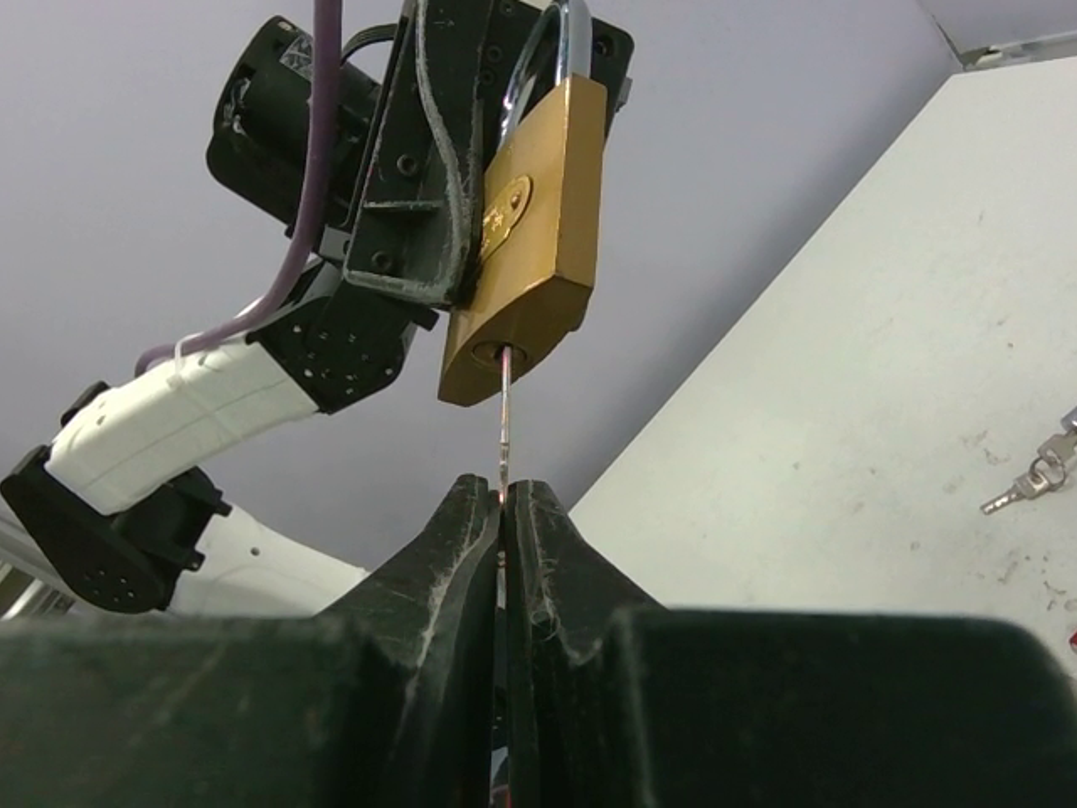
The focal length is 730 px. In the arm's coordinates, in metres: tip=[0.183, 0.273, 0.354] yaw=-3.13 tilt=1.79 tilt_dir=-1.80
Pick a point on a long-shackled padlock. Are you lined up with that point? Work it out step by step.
Long-shackled padlock: pixel (524, 312)
Going straight down, the gripper lands: below the picture
Offset right in the picture ≈ 0.027 m
Offset up in the picture ≈ 0.013 m
Picture right, in the arm's axes = (cos(yaw), sin(yaw)) = (cos(-3.13), sin(-3.13)) = (-1.000, -0.012)
Picture up, in the arm's axes = (-sin(yaw), cos(yaw)) = (0.012, -1.000)
Move = offset right · picture right + offset up · picture up = 0.027 · (-1.000, -0.012) + 0.013 · (0.012, -1.000) = (-0.027, -0.013) m
New position = tip + move = (0.183, 0.273) + (-0.027, -0.013) = (0.156, 0.260) m
Length of the move = √((-0.027)² + (-0.013)²) = 0.030 m
Lined up (within 0.02 m)? 0.030 ≥ 0.02, so no
